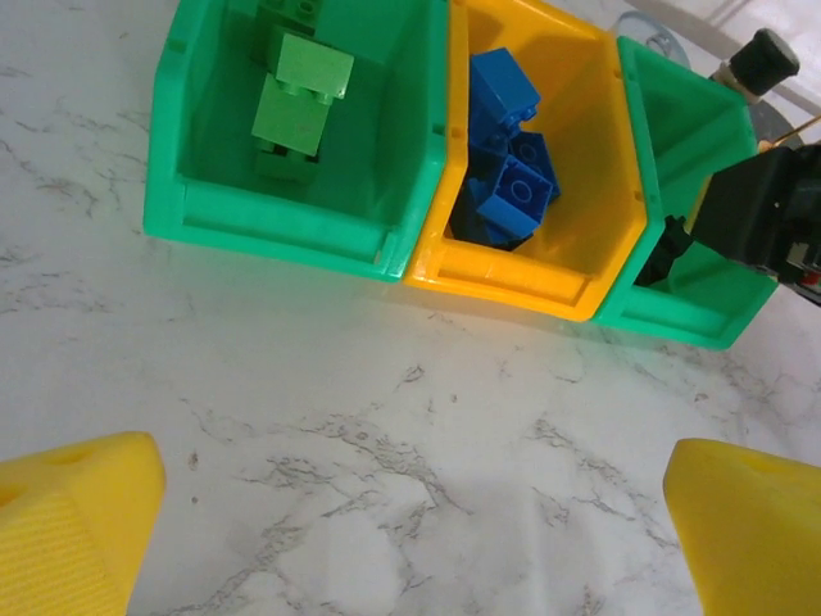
Relative to the gripper, the blue brick at pixel <529, 146> is on the right.
Taken left-right from the claw, the green lego at pixel <291, 116> is located 60 millimetres to the left.
Relative to the gripper, the yellow bin at pixel <559, 275> is on the right.
Along where the gripper points, the separation between its tips and the blue brick at pixel <529, 146> is 273 millimetres.
The remaining forward travel before the fingers are even with the yellow bin at pixel <559, 275> is 184 millimetres.
